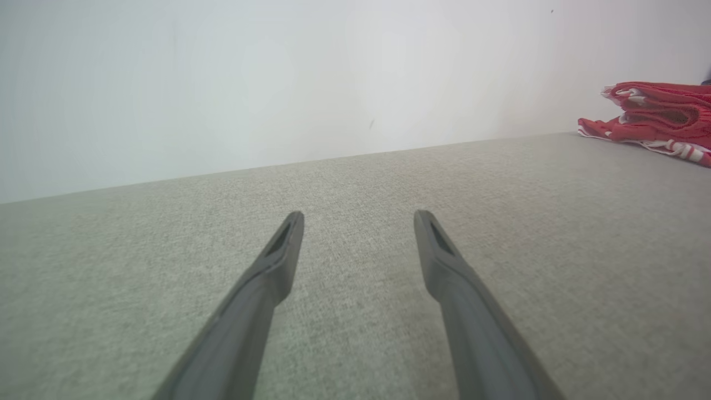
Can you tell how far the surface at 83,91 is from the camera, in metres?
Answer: 0.325
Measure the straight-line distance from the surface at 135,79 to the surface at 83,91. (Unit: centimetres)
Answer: 6.4
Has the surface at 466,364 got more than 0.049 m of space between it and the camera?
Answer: Yes
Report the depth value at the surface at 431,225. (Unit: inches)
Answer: 3.9
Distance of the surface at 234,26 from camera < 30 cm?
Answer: No
